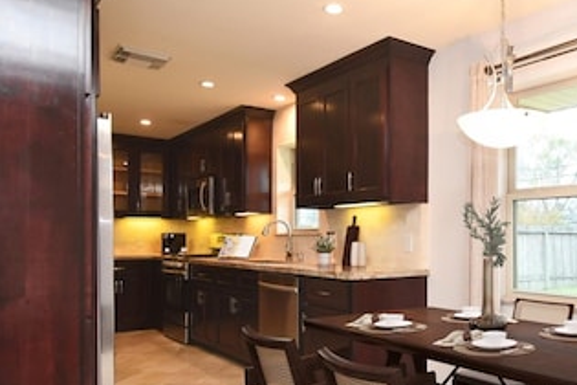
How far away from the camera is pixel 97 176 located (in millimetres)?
3336

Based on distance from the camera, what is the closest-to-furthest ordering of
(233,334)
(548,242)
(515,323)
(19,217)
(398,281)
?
(19,217) < (515,323) < (548,242) < (398,281) < (233,334)

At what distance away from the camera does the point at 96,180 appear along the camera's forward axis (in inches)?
131

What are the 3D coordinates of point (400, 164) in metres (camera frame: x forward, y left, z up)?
(4.05, -0.86, 0.21)

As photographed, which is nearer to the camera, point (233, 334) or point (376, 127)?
point (376, 127)

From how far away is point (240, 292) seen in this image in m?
5.20

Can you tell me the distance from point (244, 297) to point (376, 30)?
8.80ft

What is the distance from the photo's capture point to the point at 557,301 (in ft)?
10.2

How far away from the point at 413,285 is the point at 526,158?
1297 millimetres

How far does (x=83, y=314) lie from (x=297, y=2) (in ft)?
7.28

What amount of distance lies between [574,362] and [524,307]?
3.95 ft

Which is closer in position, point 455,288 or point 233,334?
point 455,288

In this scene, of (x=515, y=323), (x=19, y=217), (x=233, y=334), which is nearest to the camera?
(x=19, y=217)

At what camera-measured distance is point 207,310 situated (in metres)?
5.87

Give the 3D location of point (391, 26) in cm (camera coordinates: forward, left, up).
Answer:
(376, -73, 114)

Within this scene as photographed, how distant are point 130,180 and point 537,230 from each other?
599 centimetres

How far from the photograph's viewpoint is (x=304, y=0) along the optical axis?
342cm

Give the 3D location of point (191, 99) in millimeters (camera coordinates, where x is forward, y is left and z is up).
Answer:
(6064, 948, 948)

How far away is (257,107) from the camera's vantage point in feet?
20.6

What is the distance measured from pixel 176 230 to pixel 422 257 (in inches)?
200

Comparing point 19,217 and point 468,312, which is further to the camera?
point 468,312

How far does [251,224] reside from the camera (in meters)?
6.82

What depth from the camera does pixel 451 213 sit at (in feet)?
12.7
